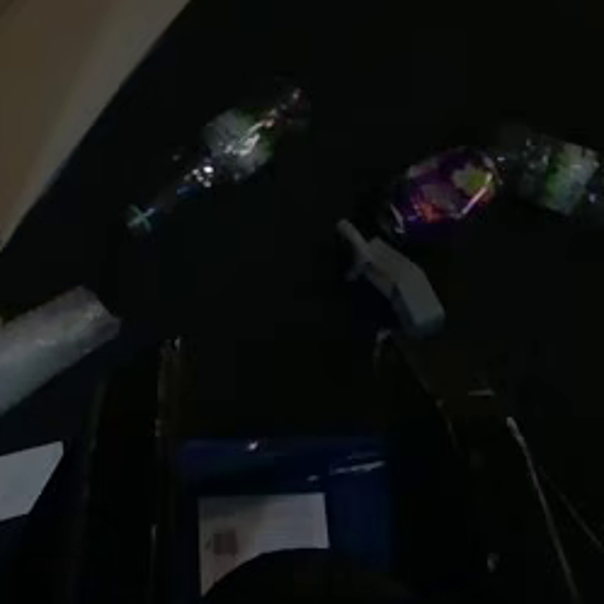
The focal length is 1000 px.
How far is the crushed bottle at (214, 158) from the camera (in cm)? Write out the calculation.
Physical span ~ 19.6 cm
Opposite edges: (127, 217), (305, 98)
Span in the image = sqrt((305 - 127)**2 + (217 - 98)**2) = 214 px
Depth = focal length * physical span / span in the image = 1000 * 19.6 / 214 = 91.6 cm
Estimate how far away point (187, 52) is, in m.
0.988
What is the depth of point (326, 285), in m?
0.868
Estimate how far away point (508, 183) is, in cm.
88.0
